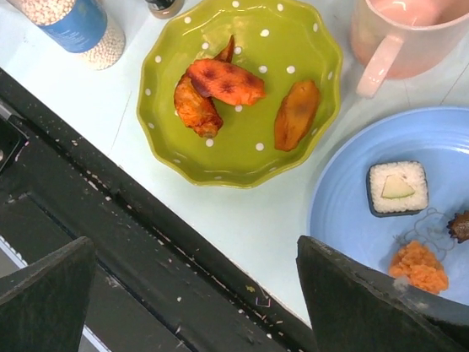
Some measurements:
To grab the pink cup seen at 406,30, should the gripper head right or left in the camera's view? right
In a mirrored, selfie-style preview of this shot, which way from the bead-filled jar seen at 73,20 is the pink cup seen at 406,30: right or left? left
